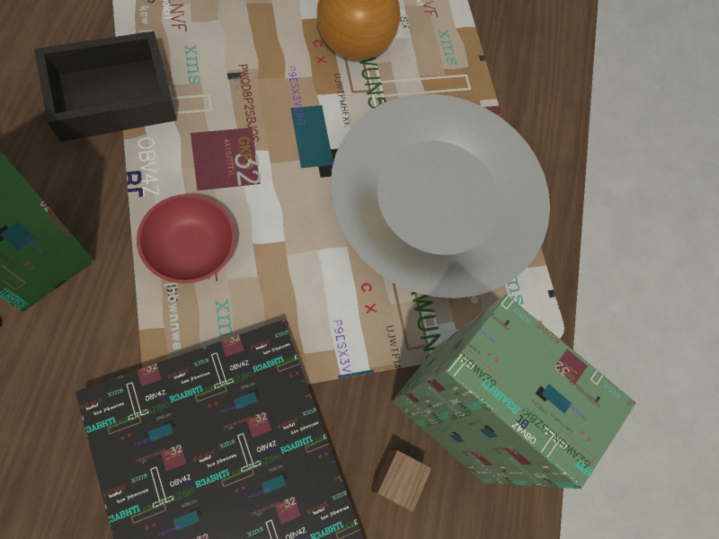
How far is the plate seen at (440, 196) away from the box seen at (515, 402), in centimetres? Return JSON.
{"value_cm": 26.4}

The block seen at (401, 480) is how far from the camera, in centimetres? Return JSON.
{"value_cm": 44.7}

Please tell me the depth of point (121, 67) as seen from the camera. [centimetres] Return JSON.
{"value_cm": 55.8}

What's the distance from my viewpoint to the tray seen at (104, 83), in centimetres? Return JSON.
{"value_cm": 55.0}

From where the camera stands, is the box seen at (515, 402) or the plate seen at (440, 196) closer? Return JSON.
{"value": "box"}

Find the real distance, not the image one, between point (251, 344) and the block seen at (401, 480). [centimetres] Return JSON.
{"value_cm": 15.7}

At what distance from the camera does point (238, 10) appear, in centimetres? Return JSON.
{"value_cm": 60.1}

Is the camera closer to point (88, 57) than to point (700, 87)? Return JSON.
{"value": true}

